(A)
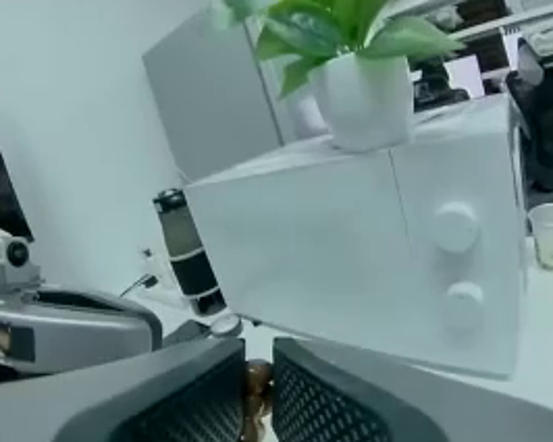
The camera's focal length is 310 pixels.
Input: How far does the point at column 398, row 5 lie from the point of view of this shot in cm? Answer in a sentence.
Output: From the lens, the point at column 398, row 5 is about 279 cm away.
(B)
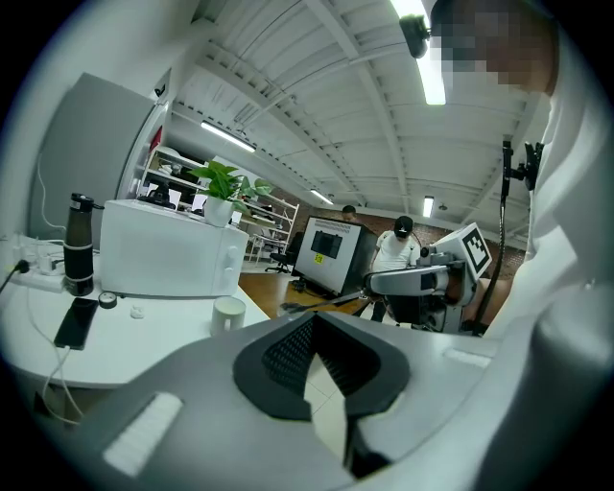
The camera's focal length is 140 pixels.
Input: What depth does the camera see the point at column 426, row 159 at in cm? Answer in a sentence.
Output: The point at column 426, row 159 lies at roughly 190 cm from the camera.
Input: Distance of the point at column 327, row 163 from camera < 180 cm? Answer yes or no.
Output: No.
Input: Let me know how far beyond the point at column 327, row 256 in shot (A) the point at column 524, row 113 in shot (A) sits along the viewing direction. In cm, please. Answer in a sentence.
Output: The point at column 524, row 113 in shot (A) is farther from the camera than the point at column 327, row 256 in shot (A) by 99 cm.
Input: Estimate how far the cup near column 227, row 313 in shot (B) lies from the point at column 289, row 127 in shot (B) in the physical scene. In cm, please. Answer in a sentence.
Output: As the crow flies, the point at column 289, row 127 in shot (B) to the cup near column 227, row 313 in shot (B) is 282 cm.
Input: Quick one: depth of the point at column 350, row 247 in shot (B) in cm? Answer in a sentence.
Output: The point at column 350, row 247 in shot (B) sits 79 cm from the camera.
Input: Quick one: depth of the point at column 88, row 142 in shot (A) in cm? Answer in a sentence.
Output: The point at column 88, row 142 in shot (A) appears at a camera distance of 96 cm.
